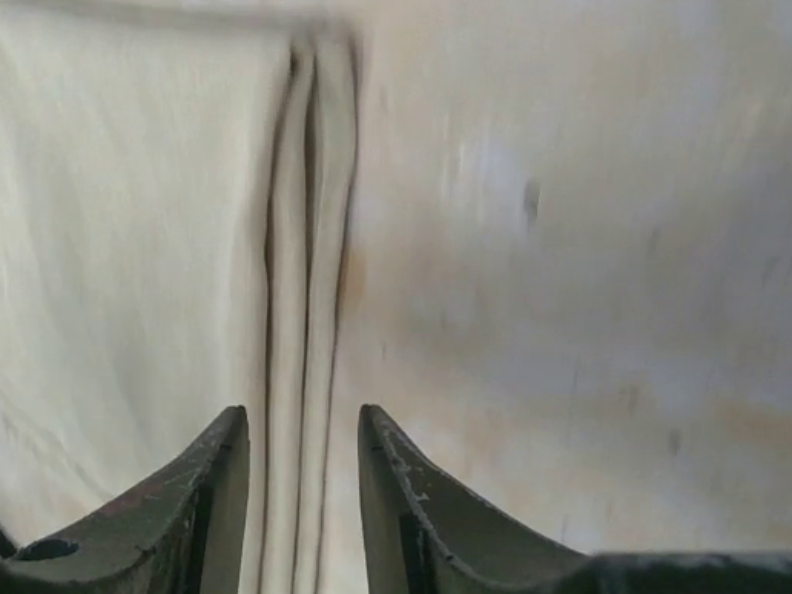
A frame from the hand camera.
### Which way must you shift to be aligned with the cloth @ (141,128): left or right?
left

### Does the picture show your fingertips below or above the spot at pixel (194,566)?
above

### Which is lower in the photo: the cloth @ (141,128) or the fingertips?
the fingertips

